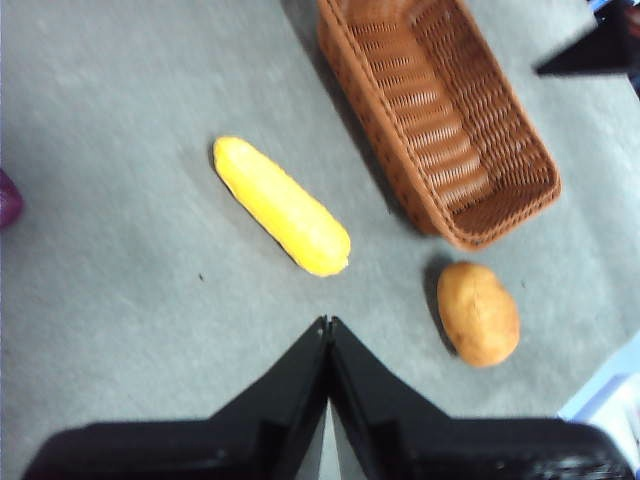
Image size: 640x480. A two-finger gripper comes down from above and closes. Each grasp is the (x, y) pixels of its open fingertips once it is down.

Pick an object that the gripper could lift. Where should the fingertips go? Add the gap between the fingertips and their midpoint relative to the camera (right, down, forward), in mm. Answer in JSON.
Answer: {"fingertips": [[247, 251], [305, 181]], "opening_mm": 85, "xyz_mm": [-39, -21, 359]}

